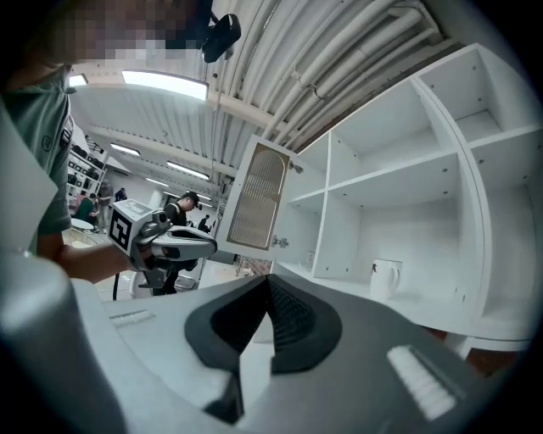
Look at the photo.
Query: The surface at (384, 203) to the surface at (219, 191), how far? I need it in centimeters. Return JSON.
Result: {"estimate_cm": 435.0}
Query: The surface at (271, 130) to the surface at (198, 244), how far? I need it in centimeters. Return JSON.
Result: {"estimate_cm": 154.4}
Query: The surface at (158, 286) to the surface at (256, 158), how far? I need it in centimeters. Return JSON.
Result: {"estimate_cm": 67.3}
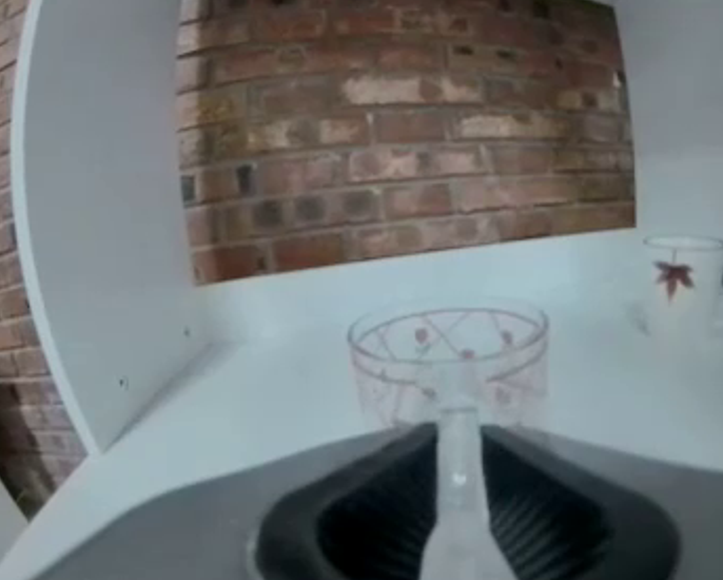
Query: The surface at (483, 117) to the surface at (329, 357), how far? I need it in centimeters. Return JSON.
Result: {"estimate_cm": 43.3}
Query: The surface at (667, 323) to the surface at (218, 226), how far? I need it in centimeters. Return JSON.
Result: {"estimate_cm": 57.5}
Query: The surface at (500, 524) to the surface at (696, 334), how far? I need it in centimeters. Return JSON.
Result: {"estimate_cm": 28.1}
